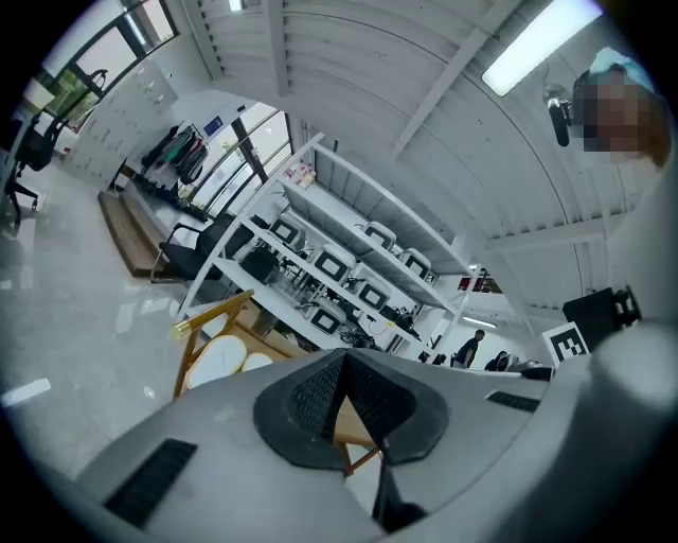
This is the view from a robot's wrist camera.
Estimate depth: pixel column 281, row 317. Roughly 1.06 metres.
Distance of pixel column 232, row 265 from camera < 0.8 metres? No.
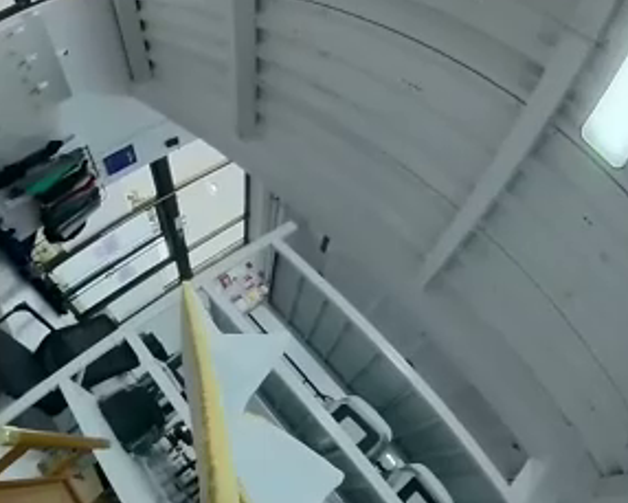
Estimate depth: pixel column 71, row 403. Roughly 1.00 metres.
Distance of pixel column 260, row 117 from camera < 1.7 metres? No.
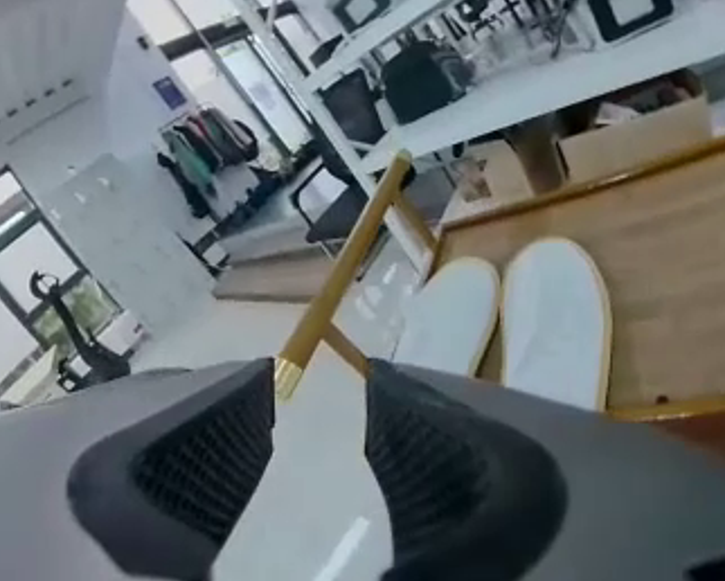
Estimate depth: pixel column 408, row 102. Roughly 1.16 metres.
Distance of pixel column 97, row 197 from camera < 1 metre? No.
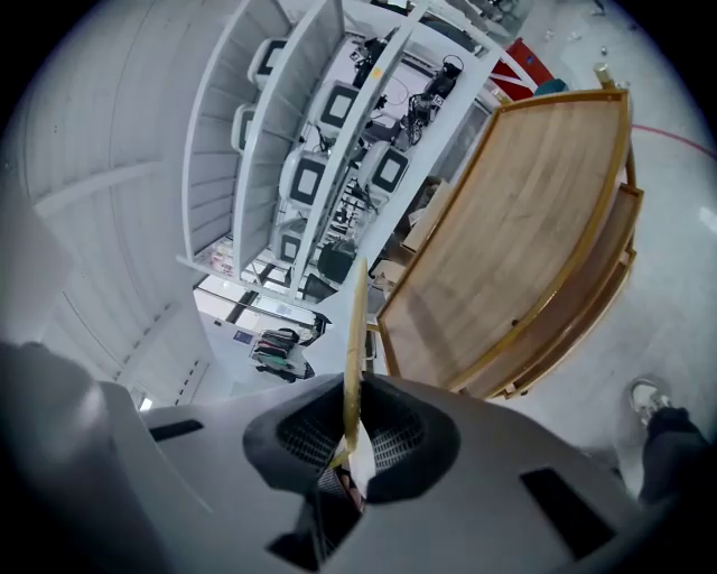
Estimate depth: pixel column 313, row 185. Roughly 0.80 metres.
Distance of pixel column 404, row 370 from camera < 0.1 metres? No.
